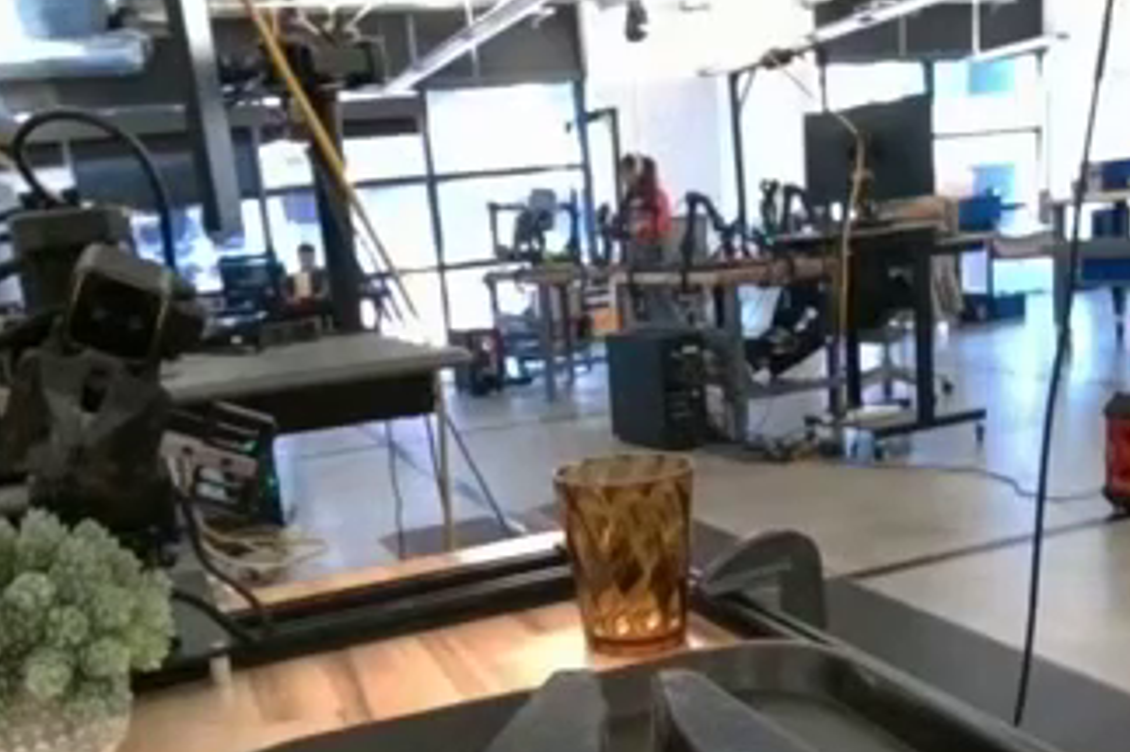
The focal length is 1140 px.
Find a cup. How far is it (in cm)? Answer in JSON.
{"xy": [627, 494], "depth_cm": 68.9}
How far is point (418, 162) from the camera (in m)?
5.374
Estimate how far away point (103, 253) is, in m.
0.570
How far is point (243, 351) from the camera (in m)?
1.410
